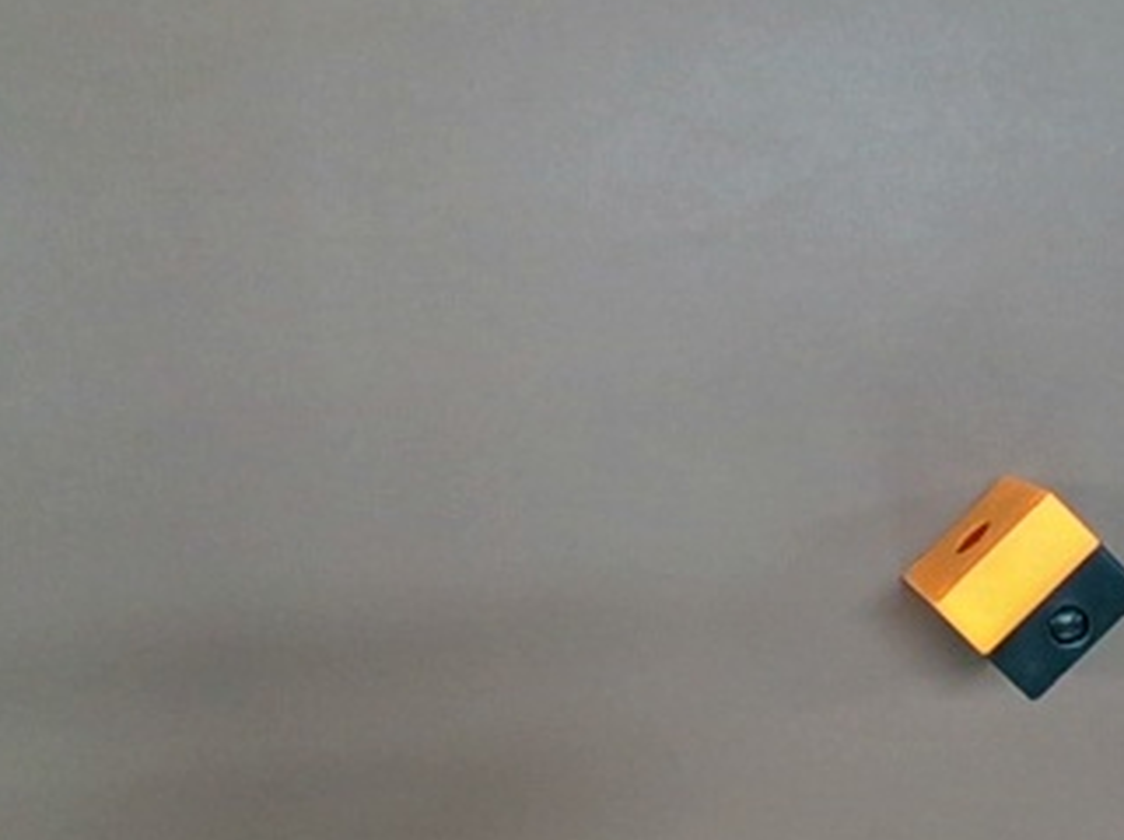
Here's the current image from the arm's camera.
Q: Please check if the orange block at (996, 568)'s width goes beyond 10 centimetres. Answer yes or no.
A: no
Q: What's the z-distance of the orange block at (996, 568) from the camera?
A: approx. 59.4 centimetres
